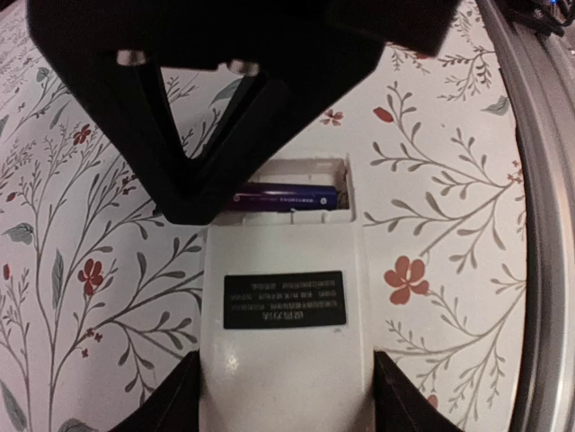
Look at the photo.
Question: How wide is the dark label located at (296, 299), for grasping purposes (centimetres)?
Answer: 1.6 cm.

